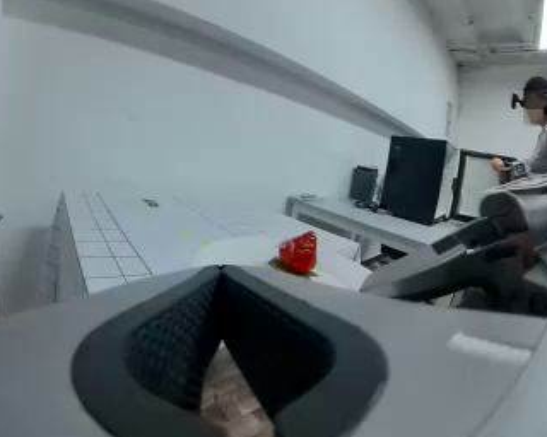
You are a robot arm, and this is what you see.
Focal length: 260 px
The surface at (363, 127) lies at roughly 2.0 meters from the camera.
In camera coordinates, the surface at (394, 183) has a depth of 1.6 meters.
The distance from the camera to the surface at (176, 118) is 1.0 meters.
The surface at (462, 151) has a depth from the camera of 1.6 meters.
